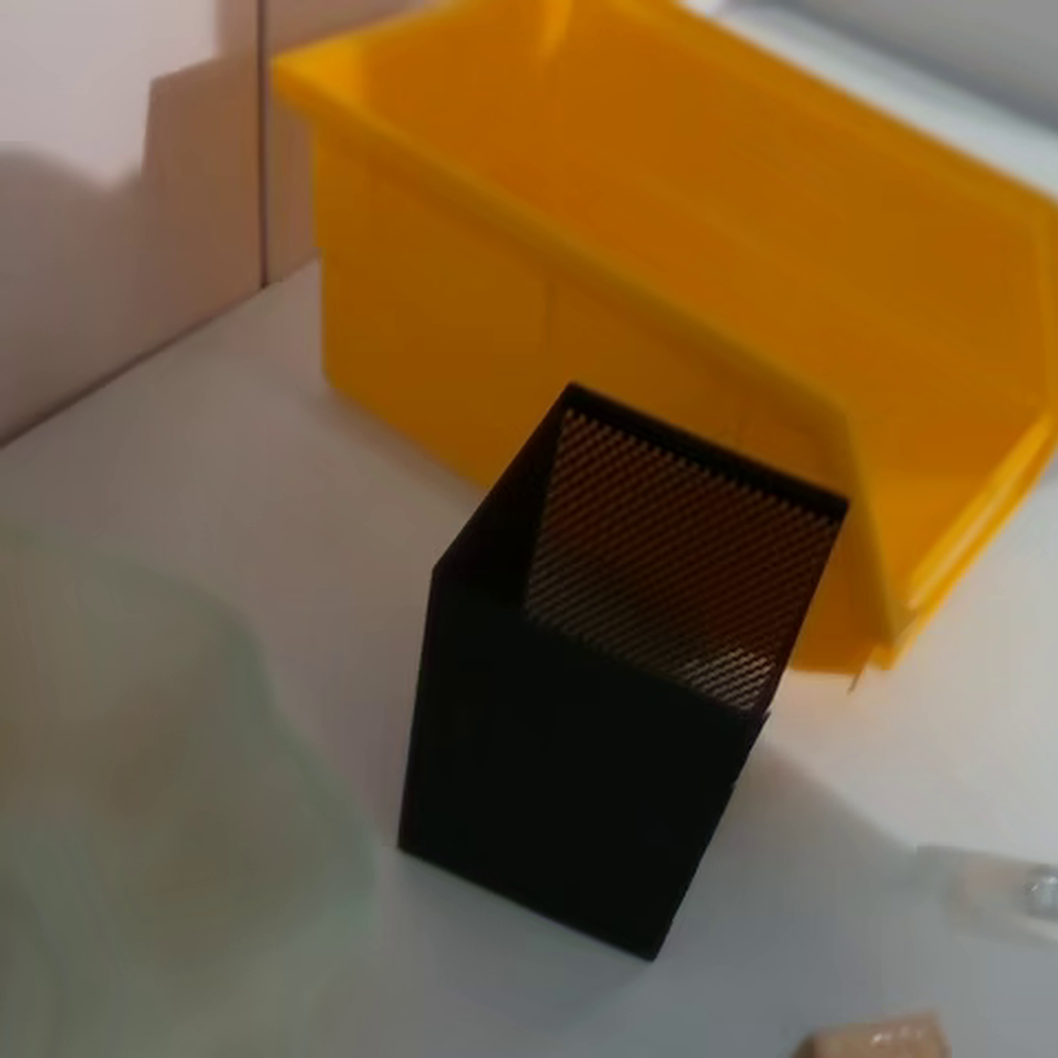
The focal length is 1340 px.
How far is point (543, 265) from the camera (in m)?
0.342
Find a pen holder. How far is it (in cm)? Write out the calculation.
Pixel: (624, 589)
Endpoints: (495, 890), (689, 435)
Apparent size = sqrt((689 - 495)^2 + (890 - 435)^2) = 495 px
Real size ≈ 12.4 cm
Depth = focal length * real size / apparent size = 1340 * 12.4 / 495 = 33.6 cm
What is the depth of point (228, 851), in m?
0.333
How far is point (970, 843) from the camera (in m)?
0.381
